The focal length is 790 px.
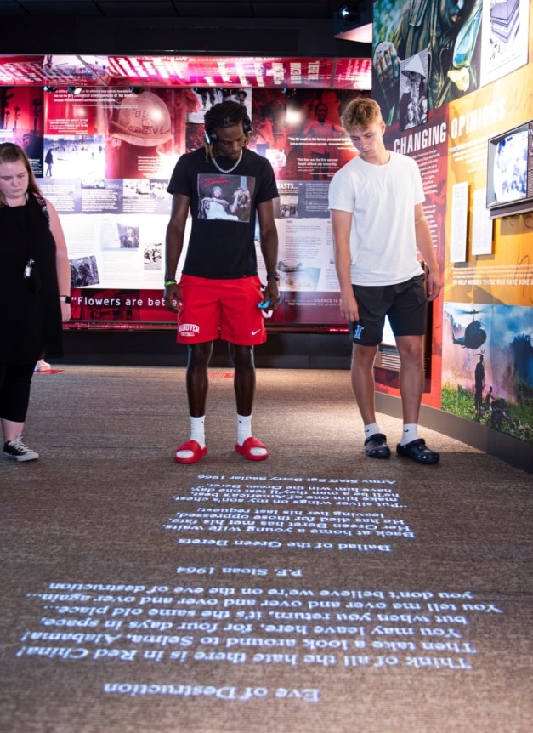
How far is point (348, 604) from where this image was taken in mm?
1818

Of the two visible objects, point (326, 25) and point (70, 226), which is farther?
point (70, 226)

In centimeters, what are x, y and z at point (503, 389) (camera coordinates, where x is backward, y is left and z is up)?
(-367, -109, -10)

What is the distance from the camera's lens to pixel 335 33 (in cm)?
676

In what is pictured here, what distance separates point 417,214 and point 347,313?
57cm

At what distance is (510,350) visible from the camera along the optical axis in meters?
3.59

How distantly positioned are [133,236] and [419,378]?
5.31 meters

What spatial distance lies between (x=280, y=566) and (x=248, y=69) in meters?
6.17

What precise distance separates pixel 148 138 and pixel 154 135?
68 mm

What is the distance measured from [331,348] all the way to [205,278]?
495 centimetres

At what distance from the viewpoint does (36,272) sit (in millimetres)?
3133

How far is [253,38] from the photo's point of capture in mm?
6903

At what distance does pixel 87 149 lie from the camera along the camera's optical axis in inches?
323

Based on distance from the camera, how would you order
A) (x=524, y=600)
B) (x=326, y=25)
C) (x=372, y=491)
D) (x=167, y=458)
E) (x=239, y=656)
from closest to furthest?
(x=239, y=656) → (x=524, y=600) → (x=372, y=491) → (x=167, y=458) → (x=326, y=25)

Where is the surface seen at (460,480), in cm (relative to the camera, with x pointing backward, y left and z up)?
(-316, -77, -45)

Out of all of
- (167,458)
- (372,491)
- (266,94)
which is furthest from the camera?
(266,94)

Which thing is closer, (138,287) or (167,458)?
(167,458)

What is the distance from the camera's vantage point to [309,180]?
818cm

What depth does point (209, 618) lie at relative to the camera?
5.61ft

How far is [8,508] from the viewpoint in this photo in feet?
8.50

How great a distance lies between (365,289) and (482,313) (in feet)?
2.38

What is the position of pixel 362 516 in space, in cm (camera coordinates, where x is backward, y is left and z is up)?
(-256, -31, -48)

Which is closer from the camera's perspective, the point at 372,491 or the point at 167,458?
the point at 372,491
